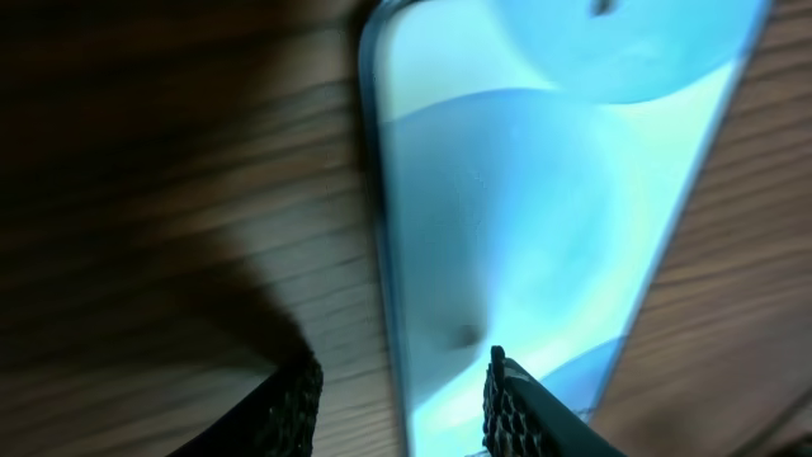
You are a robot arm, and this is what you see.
Prompt: how far left-right is the phone relative to the hand
Answer in mm.
Response: right: 25

Prompt: To center the gripper's aim on the phone, which vertical direction in the camera picture?
Response: up

